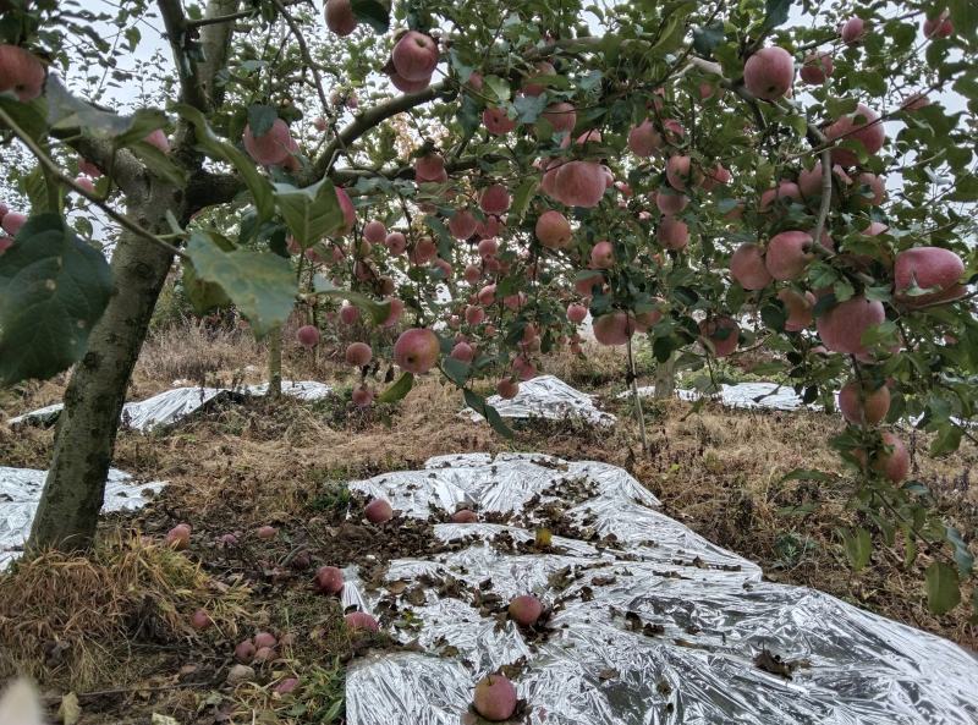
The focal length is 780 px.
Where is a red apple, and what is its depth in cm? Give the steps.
Pixel: (850, 324)
Edge pixels: (823, 341), (882, 303)
Apparent span = √((882 − 823)² + (341 − 303)²) = 70 px
True span ≈ 8.0 cm
Depth = focal length × true span / apparent span = 780 × 8.0 / 70 = 89.1 cm
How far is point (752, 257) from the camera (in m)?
0.97
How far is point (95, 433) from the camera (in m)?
1.32
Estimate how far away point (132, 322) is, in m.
1.31
